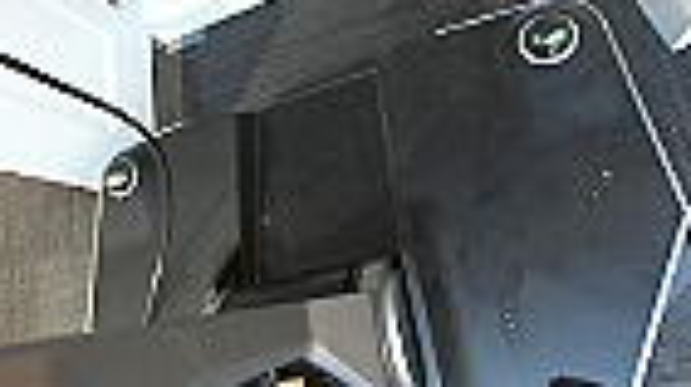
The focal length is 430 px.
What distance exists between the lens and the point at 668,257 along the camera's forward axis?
0.34 metres

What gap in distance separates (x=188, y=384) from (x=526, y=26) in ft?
1.42

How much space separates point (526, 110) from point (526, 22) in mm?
95

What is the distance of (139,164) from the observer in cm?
58.0

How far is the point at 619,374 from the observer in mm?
334

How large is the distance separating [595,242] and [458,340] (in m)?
0.14

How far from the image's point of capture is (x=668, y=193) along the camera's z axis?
35.4 centimetres

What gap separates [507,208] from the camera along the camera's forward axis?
398mm

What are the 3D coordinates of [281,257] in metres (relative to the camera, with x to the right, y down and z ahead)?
(-0.073, 0.074, 0.495)

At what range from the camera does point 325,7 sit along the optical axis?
84.4cm

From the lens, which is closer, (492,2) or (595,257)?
(595,257)

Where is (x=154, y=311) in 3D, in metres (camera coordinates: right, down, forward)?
(-0.228, 0.140, 0.509)

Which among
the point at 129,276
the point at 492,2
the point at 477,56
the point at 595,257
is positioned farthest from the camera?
the point at 492,2

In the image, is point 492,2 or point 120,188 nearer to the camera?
point 120,188

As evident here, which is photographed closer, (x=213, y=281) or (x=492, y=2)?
(x=213, y=281)

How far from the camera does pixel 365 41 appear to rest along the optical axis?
795 millimetres

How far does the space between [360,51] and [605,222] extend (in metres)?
0.55

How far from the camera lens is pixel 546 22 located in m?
0.42

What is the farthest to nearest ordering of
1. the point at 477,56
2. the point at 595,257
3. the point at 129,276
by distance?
1. the point at 129,276
2. the point at 477,56
3. the point at 595,257

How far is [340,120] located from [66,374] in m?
0.45

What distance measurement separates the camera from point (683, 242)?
1.126 feet

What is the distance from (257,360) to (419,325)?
0.630 ft

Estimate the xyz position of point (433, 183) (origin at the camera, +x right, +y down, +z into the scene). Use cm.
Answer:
(8.9, -1.0, 43.0)
